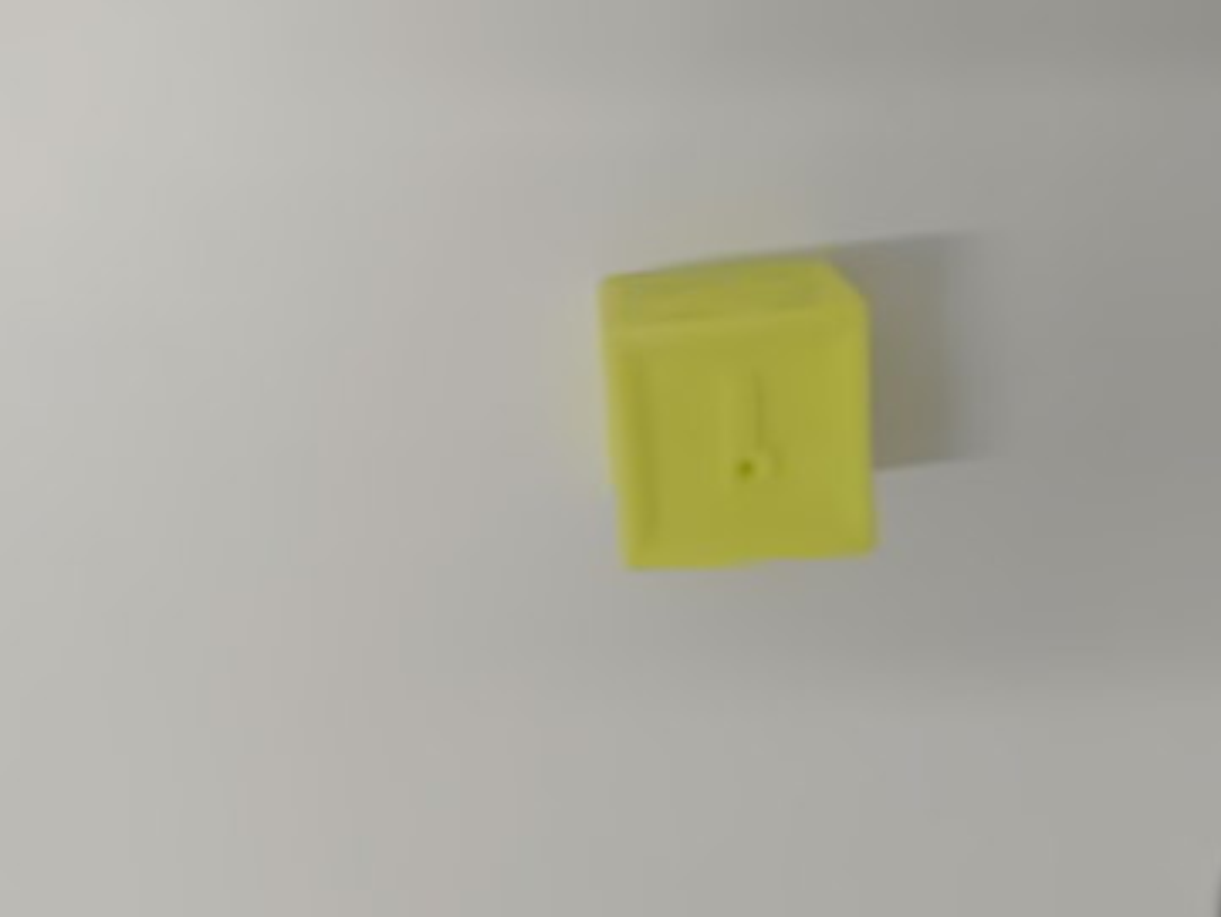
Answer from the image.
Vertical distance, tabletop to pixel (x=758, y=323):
46 millimeters
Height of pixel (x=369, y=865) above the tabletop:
0 millimeters
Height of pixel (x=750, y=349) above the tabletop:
46 millimeters
